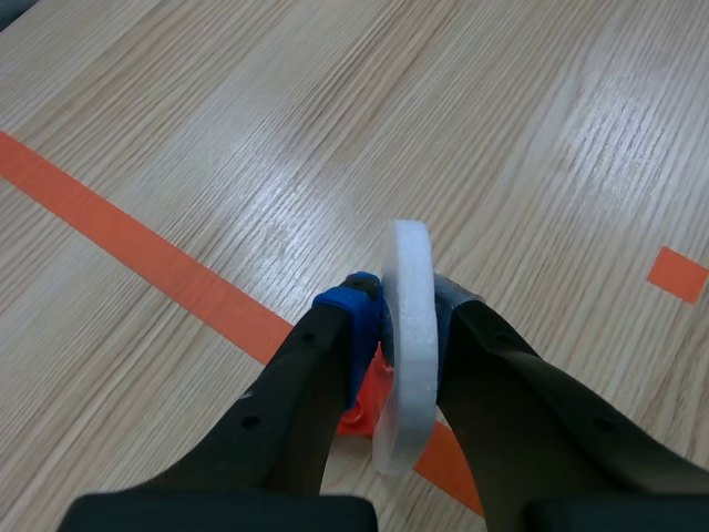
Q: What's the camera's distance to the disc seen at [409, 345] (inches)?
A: Around 4.4in.
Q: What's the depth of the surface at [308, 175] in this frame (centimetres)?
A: Around 21.3cm.
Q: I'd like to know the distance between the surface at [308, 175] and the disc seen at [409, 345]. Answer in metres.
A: Around 0.128m.
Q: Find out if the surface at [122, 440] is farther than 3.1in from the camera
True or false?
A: True.
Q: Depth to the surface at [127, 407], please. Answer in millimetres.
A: Around 179mm.
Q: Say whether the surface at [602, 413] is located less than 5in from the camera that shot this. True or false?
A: True.
